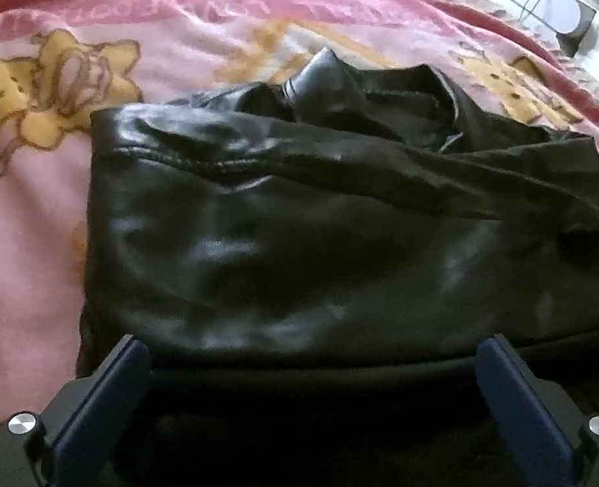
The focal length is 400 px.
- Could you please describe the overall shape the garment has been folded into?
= Roughly rectangular
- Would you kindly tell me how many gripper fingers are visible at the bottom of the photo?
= There are two gripper fingers visible.
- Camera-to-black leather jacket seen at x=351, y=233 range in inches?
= 8.0
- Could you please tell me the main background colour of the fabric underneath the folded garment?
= Pink
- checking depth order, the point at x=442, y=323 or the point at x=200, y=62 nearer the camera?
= point at x=442, y=323
